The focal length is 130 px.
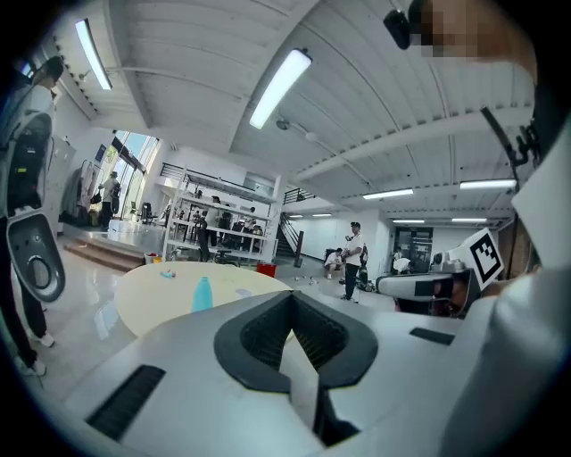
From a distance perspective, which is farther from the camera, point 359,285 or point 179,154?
point 179,154

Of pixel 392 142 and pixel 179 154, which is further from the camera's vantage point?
pixel 179 154

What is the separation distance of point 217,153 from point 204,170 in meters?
5.352

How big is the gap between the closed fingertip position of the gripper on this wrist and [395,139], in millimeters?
2446

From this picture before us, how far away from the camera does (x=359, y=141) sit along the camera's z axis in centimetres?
188.3

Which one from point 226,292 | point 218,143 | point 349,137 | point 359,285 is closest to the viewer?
point 226,292

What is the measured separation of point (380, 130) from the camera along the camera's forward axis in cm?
150.8

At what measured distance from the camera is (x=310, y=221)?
6445 mm

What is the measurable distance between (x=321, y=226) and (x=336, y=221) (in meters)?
0.740

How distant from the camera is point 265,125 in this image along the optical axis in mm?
1978

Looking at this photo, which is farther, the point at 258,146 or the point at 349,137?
the point at 258,146

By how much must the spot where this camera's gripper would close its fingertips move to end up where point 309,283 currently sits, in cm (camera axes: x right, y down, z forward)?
(57.3, 150.8, 338.9)

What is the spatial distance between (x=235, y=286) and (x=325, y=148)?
2.644 meters

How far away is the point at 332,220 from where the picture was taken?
5.722m

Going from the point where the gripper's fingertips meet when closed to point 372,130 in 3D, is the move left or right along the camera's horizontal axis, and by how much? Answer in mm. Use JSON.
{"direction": "right", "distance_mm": 1261}

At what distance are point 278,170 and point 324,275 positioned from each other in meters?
3.673

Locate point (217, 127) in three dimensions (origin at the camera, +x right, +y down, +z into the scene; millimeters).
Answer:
(-1337, -1884, 2028)

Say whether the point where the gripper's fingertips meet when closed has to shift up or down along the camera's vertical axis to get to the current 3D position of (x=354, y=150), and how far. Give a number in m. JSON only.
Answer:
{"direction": "up", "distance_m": 1.415}

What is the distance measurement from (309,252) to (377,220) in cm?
325.2

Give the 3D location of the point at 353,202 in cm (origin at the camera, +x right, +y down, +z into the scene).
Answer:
(221.6, -82.4, 422.9)

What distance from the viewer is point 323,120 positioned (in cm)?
165.8

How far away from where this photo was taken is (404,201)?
3.446 m

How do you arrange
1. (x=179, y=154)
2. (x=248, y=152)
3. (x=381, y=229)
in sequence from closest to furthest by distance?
(x=248, y=152), (x=381, y=229), (x=179, y=154)

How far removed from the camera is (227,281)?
31.12 inches

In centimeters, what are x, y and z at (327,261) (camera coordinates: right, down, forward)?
(137.1, 121.9, 443.3)

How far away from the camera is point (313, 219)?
635.1 cm

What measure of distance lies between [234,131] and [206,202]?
1.314 metres
